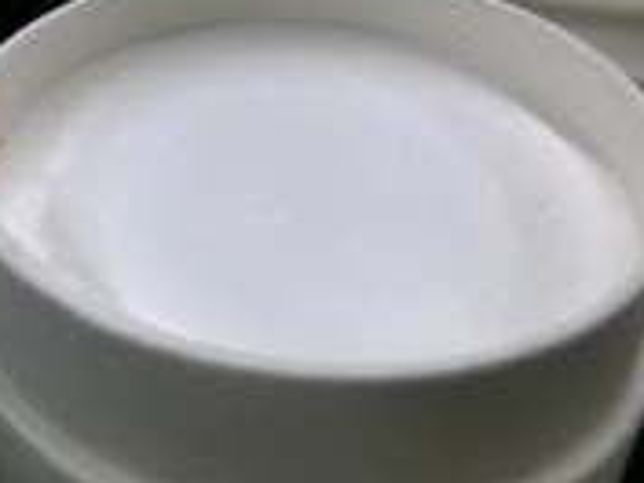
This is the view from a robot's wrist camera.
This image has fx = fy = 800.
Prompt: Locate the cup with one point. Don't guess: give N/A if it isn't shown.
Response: (305, 334)

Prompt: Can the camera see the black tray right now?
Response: Nope.

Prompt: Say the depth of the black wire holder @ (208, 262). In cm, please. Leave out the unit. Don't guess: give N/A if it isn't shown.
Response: N/A

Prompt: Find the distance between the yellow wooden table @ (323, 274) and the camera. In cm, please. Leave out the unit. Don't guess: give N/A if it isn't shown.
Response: N/A

